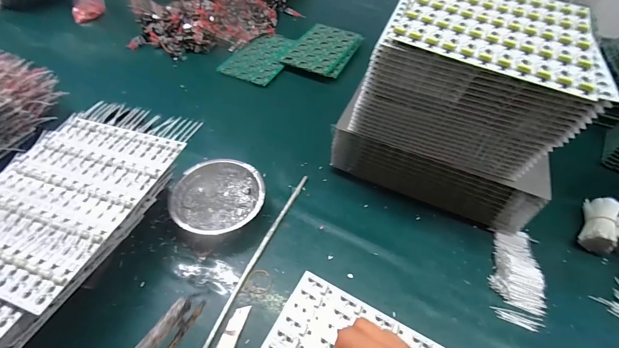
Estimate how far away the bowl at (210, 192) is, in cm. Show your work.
Edges: (168, 198), (265, 198)
Physical size ≈ 14.0 cm
Size in the image = 265 - 168 = 97 px
Focal length ≈ 310 px
Distance from the camera = focal length · physical size / size in the image = 310 · 14.0 / 97 = 44.7 cm
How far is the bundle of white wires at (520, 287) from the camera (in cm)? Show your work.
Edges: (518, 231), (524, 328)
Physical size ≈ 13.0 cm
Size in the image = √((524 - 518)² + (328 - 231)²) = 97 px
Distance from the camera = focal length · physical size / size in the image = 310 · 13.0 / 97 = 41.5 cm
